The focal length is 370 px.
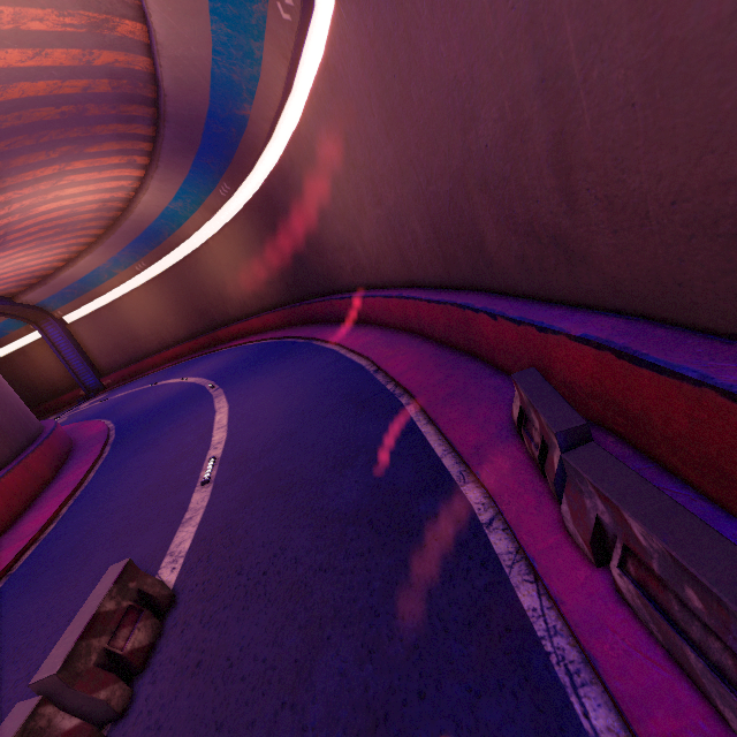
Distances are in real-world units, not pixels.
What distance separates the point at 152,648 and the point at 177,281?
3280 centimetres

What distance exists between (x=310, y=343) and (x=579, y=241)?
14030 mm

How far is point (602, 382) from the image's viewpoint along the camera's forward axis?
418 cm

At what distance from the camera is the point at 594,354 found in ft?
13.4

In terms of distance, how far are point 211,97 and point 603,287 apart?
1645cm

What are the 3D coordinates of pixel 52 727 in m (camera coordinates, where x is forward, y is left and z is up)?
(3.41, 2.92, -3.32)

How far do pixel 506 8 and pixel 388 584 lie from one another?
246 inches

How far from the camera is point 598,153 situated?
11.8 ft

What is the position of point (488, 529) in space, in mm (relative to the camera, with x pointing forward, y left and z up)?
(4117, -1345, -1795)

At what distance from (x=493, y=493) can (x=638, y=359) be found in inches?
82.4

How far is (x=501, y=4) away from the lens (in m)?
3.90

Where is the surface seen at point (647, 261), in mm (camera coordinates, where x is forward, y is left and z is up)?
(3594, -2723, 1039)

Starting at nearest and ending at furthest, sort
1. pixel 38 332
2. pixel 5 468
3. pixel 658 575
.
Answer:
pixel 658 575, pixel 5 468, pixel 38 332

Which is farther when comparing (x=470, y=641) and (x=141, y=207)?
(x=141, y=207)

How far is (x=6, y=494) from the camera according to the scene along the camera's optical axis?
37.0ft

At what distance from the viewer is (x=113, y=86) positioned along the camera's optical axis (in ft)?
45.4

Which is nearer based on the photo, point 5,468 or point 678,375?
point 678,375

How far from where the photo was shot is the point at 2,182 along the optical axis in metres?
16.7

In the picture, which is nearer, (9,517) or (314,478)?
(314,478)

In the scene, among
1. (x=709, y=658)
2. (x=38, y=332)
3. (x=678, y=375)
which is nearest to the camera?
(x=709, y=658)

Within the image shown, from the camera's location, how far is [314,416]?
9148mm

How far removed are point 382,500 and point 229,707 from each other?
8.85 ft

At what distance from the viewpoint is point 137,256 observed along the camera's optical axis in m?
31.6
